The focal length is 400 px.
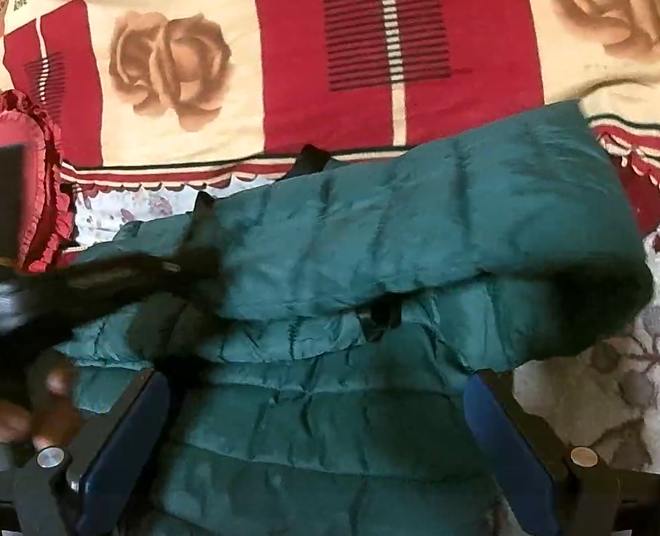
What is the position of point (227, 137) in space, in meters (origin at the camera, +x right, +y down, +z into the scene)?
(-0.112, -0.144, 0.414)

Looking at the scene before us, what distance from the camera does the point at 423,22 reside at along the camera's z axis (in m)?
0.31

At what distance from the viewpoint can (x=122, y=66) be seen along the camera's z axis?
428 mm

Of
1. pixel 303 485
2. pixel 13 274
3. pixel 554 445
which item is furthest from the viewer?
pixel 303 485

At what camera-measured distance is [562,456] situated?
7.0 centimetres

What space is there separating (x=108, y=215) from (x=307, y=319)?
1.453 ft

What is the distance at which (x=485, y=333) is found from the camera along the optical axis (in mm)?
188

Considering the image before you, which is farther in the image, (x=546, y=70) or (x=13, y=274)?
(x=546, y=70)

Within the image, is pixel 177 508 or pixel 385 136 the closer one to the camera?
pixel 177 508

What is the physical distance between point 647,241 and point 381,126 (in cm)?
26.0

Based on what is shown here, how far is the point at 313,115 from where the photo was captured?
1.232 ft

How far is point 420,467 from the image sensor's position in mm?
170

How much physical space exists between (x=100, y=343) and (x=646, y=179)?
1.626 feet

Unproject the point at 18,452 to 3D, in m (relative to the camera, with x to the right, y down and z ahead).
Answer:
(-0.148, 0.090, 0.132)

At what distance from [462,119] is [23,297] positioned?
1.153ft

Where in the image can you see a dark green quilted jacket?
[436, 226]

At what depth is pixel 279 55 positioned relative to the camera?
14.36 inches

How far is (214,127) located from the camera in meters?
0.41
